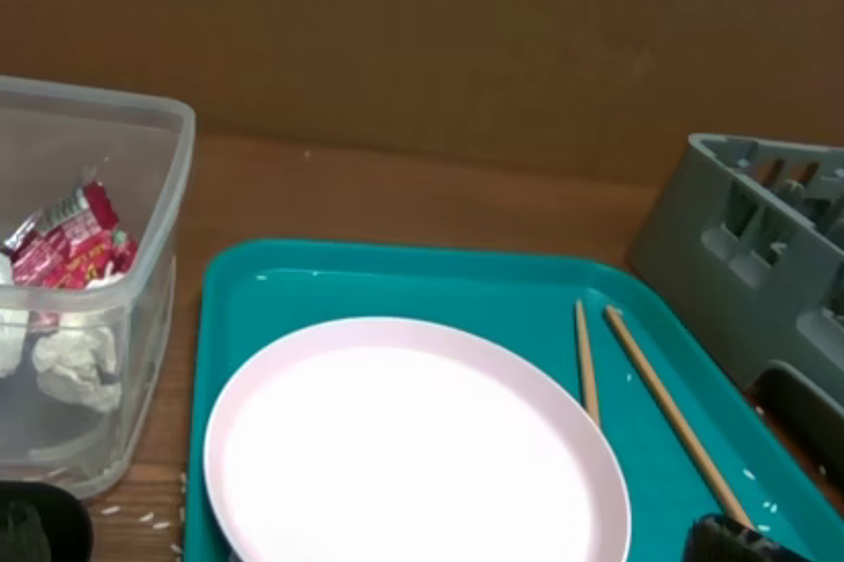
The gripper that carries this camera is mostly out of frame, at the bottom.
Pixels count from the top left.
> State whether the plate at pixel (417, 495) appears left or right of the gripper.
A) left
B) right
B
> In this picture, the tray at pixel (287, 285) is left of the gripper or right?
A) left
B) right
A
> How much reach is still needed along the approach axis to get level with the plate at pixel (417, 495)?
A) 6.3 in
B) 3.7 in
A
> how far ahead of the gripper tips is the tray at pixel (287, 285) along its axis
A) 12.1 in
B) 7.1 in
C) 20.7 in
A
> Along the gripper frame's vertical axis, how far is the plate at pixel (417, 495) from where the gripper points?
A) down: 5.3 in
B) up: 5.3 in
A
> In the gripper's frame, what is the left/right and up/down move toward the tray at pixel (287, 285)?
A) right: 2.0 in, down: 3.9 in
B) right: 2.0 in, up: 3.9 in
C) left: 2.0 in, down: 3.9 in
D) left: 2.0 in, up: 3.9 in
C
